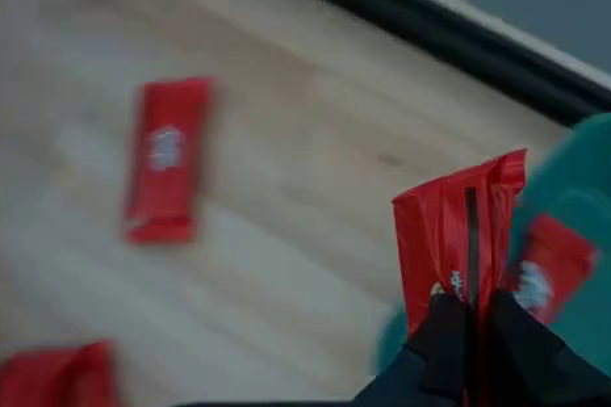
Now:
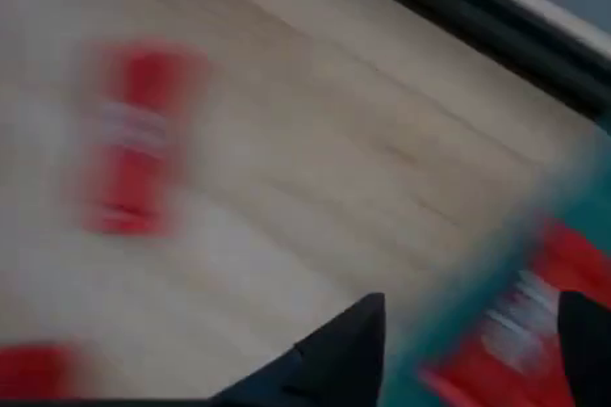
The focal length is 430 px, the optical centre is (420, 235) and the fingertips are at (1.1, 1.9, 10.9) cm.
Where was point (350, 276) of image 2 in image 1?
[356, 272]
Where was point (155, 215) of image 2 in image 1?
[184, 221]
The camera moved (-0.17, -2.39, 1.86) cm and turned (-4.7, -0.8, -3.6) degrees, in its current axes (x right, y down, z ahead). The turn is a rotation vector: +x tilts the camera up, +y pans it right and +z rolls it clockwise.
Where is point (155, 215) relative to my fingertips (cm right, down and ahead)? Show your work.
Same point in image 1: (184, 221)
Lens distortion: small
Without the rotation = (184, 221) rotated by (4.7, 0.8, 3.6) degrees = (192, 171)
Shift in y = 171 - 215 = -44 px
Pixels from centre = 171 - 235 = -64 px
Depth = (focal length * move down - pixels from centre * move ahead) / shift = (430 * (-2.39) - (-64) * 1.86) / (-44) = (-1027.7 - (-119.04)) / (-44) = -908.66 / (-44) = 20.7 cm
Right of the camera = (x - centre x) * depth / focal length = (155 - 420) * 20.7 / 430 = -12.8 cm
Down from the camera = (y - centre y) * depth / focal length = (215 - 235) * 20.7 / 430 = -1.0 cm
Offset = (right, down, depth) - fingertips = (-12.8, -1.0, 20.7) - (1.1, 1.9, 10.9) = (-13.9, -2.9, 9.8) cm
If I closed now, would that point be between the fingertips? no
